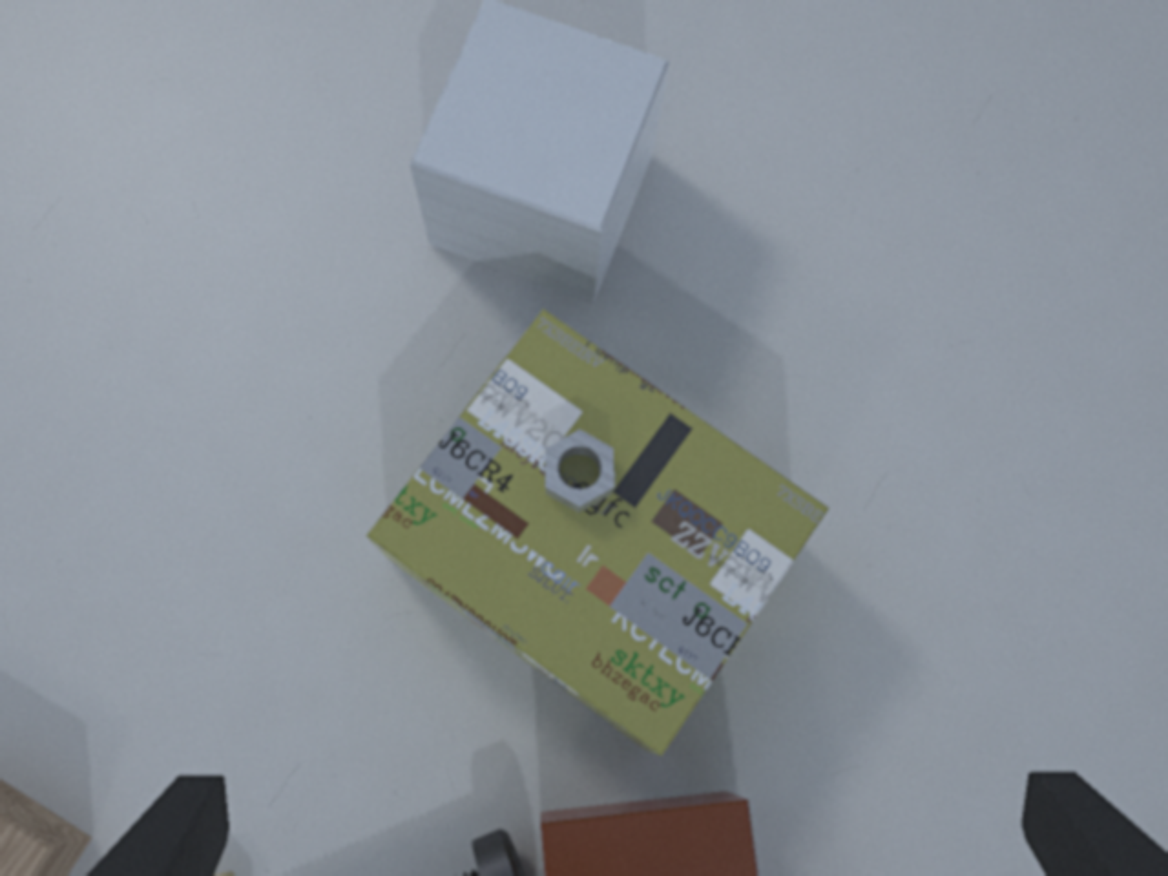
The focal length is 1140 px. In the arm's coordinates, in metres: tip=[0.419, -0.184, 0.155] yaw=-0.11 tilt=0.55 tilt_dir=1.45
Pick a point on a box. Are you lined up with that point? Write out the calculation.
Box: pixel (615, 563)
Where the gripper would land: (582, 756)
Gap right in the picture ≈ 0.008 m
Gap up in the picture ≈ 0.054 m
Picture right, in the arm's axes = (cos(yaw), sin(yaw)) = (cos(-0.11), sin(-0.11)) = (0.994, -0.110)
Picture up, in the arm's axes = (-sin(yaw), cos(yaw)) = (0.110, 0.994)
Move = gap right · picture right + gap up · picture up = 0.008 · (0.994, -0.110) + 0.054 · (0.110, 0.994) = (0.014, 0.053) m
Goal = tip + move = (0.419, -0.184) + (0.014, 0.053) = (0.433, -0.131) m
Length of the move = √(0.014² + 0.053²) = 0.055 m
Lined up (within 0.02 m)? 0.055 ≥ 0.02, so no
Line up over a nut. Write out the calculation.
Nut: pixel (590, 449)
Where the gripper would land: (582, 756)
Gap right in the picture ≈ 0.001 m
Gap up in the picture ≈ 0.086 m
Picture right, in the arm's axes = (cos(yaw), sin(yaw)) = (cos(-0.11), sin(-0.11)) = (0.994, -0.110)
Picture up, in the arm's axes = (-sin(yaw), cos(yaw)) = (0.110, 0.994)
Move = gap right · picture right + gap up · picture up = 0.001 · (0.994, -0.110) + 0.086 · (0.110, 0.994) = (0.010, 0.085) m
Goal = tip + move = (0.419, -0.184) + (0.010, 0.085) = (0.429, -0.099) m
Length of the move = √(0.010² + 0.085²) = 0.086 m
Already lined up (within 0.02 m)? 0.086 ≥ 0.02, so no
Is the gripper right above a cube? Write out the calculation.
Cube: pixel (539, 148)
Where the gripper would land: (582, 756)
Gap right in the picture ≈ -0.014 m
Gap up in the picture ≈ 0.180 m
Picture right, in the arm's axes = (cos(yaw), sin(yaw)) = (cos(-0.11), sin(-0.11)) = (0.994, -0.110)
Picture up, in the arm's axes = (-sin(yaw), cos(yaw)) = (0.110, 0.994)
Move = gap right · picture right + gap up · picture up = -0.014 · (0.994, -0.110) + 0.180 · (0.110, 0.994) = (0.006, 0.180) m
Goal = tip + move = (0.419, -0.184) + (0.006, 0.180) = (0.425, -0.004) m
Length of the move = √(0.006² + 0.180²) = 0.180 m
Lined up (within 0.02 m)? 0.180 ≥ 0.02, so no
